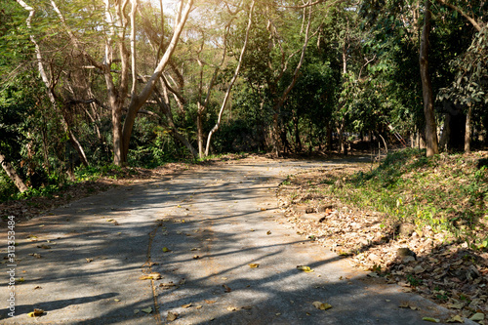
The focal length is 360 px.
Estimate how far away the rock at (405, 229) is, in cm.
543.4
